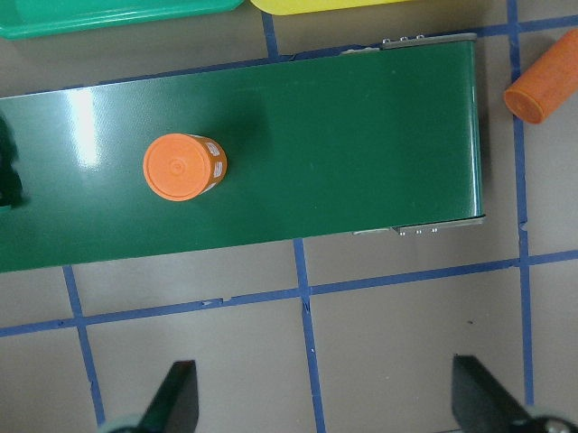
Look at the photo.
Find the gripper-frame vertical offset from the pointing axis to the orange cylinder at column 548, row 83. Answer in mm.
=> You'd move 153 millimeters up.
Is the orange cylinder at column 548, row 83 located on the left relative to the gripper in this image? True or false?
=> False.
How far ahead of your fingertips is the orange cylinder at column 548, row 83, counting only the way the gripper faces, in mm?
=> About 239 millimeters along the axis.
